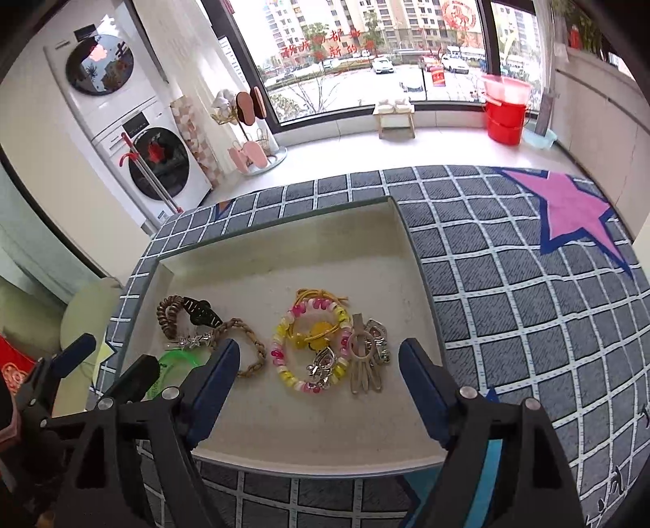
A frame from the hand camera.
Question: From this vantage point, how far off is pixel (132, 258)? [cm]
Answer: ~83.8cm.

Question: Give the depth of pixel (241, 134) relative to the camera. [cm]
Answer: ~156.5cm.

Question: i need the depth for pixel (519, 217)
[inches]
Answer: ~7.6in.

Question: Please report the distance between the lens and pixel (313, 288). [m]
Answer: ~0.216m.

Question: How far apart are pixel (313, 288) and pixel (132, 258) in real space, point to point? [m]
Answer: ~1.001m.

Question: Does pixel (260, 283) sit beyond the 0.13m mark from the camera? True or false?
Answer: True.

